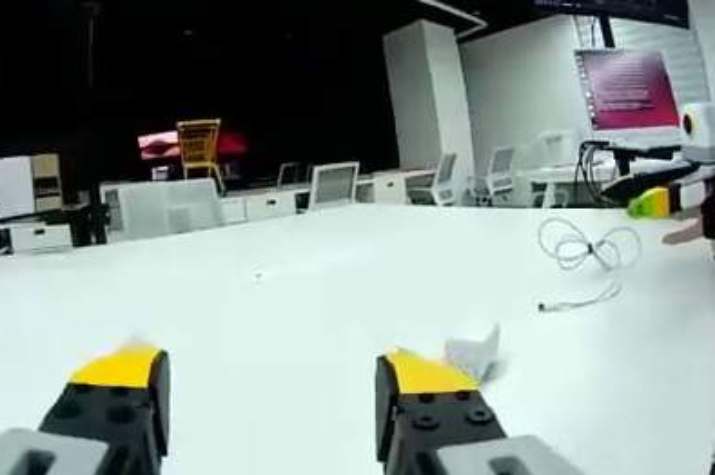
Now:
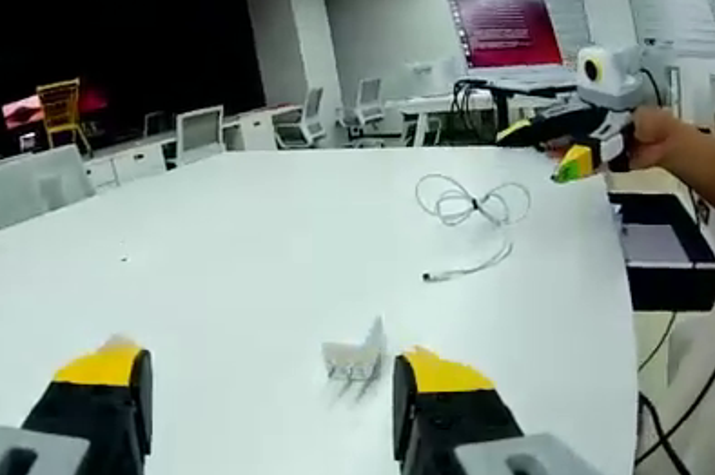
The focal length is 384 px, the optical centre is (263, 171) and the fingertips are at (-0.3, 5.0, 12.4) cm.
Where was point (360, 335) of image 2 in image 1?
[478, 335]
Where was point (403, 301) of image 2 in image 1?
[516, 324]
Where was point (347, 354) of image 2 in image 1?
[464, 351]
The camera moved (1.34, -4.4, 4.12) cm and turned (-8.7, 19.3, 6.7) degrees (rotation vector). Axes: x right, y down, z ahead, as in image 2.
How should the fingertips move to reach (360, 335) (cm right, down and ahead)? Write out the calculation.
Match in image 1: (478, 335)
Lens distortion: too large to triangulate
Estimated depth: about 23.7 cm
Right of the camera: about 6.5 cm
Down from the camera: about 11.1 cm
From the fingertips = (right, down, depth) - fingertips = (6.5, 11.1, 23.7) - (-0.3, 5.0, 12.4) = (6.8, 6.1, 11.3) cm
Between the fingers? no
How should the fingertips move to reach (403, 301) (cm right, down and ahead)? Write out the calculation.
Match in image 1: (516, 324)
Lens distortion: too large to triangulate
Estimated depth: about 31.7 cm
Right of the camera: about 12.7 cm
Down from the camera: about 11.8 cm
From the fingertips = (right, down, depth) - fingertips = (12.7, 11.8, 31.7) - (-0.3, 5.0, 12.4) = (13.0, 6.8, 19.3) cm
Between the fingers? no
